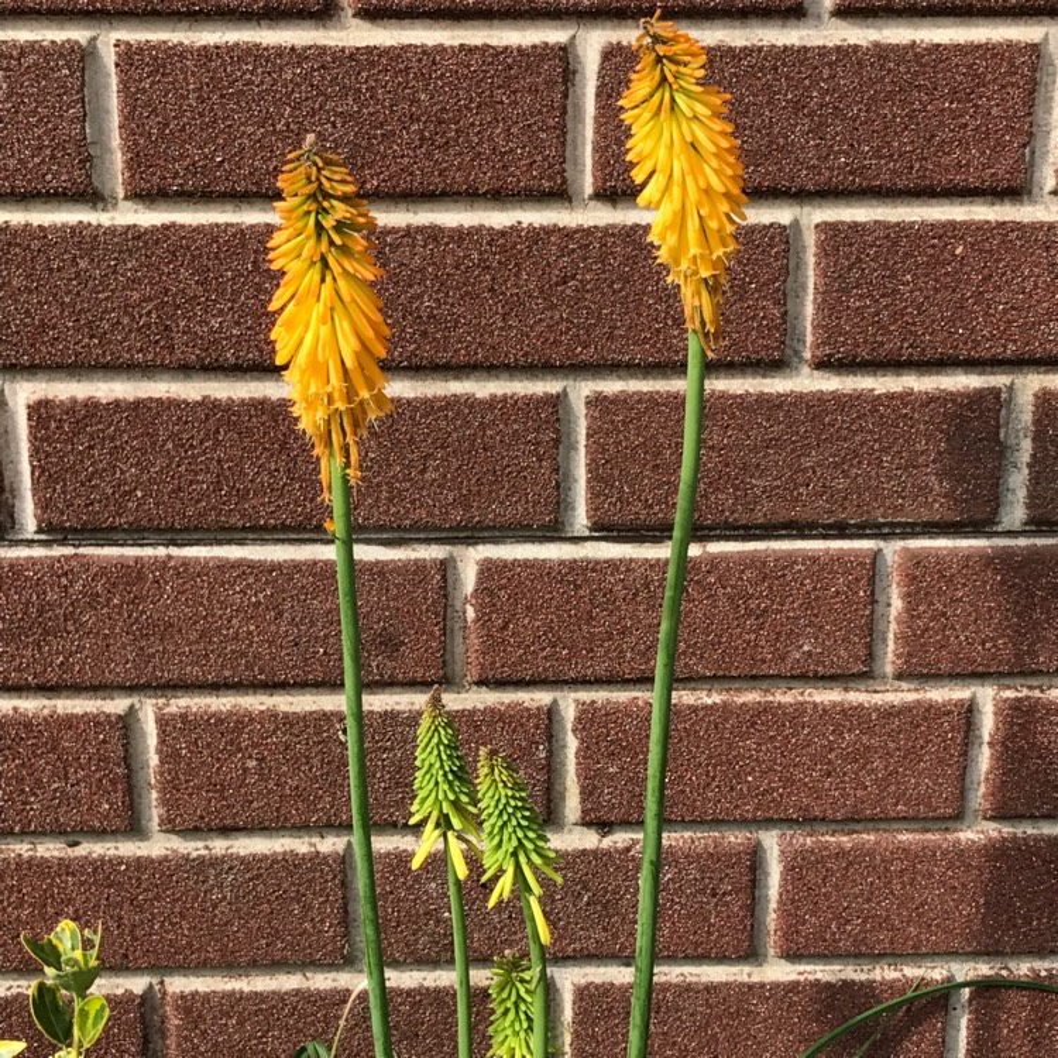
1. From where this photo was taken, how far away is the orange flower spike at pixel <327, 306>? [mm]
631 mm
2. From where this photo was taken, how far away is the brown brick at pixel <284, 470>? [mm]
830 mm
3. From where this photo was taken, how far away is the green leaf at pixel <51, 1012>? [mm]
746 mm
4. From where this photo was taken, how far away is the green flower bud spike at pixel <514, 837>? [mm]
677 mm
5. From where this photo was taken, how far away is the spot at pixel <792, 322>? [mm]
832 mm
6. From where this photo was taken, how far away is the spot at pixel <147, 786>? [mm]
857 mm
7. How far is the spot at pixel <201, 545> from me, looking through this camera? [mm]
838 mm
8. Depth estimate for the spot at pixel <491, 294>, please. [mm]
819 mm
